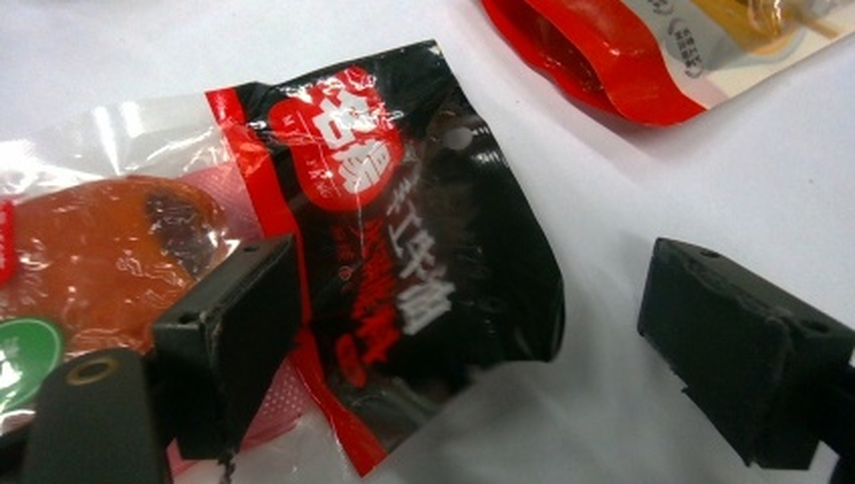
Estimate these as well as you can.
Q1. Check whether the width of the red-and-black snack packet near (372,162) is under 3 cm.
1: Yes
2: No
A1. 2: No

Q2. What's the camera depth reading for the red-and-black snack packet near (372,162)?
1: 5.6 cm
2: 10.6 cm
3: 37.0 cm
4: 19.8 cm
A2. 2: 10.6 cm

